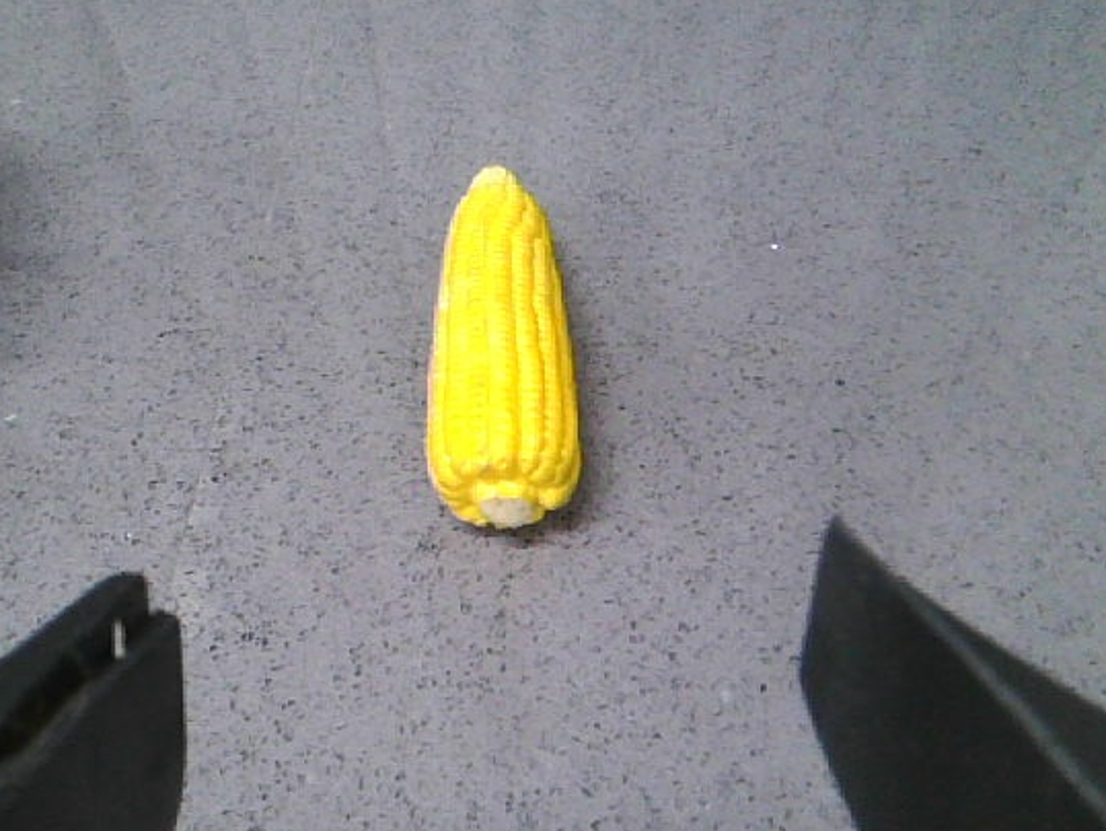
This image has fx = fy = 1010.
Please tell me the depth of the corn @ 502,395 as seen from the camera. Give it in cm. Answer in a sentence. The corn @ 502,395 has a depth from the camera of 32.8 cm.
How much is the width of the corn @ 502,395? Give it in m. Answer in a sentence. To fit around the corn @ 502,395, the fingers should spread 0.049 m.
